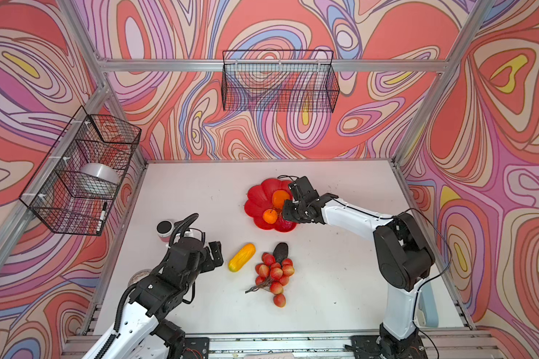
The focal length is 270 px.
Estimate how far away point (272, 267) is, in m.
0.846
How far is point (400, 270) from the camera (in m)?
0.506
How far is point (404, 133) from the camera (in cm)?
117.7
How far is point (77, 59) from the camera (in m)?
0.841
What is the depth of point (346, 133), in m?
1.183
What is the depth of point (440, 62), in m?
0.930
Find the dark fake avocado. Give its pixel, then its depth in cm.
(280, 251), 90.9 cm
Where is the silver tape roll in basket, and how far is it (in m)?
(95, 179), 0.712 m
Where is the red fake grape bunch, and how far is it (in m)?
(271, 275), 0.809 m
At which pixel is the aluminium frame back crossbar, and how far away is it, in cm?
(105, 66), 90.8 cm
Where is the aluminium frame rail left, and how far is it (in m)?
(101, 100), 0.898 m
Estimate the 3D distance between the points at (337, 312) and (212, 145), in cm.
83.3
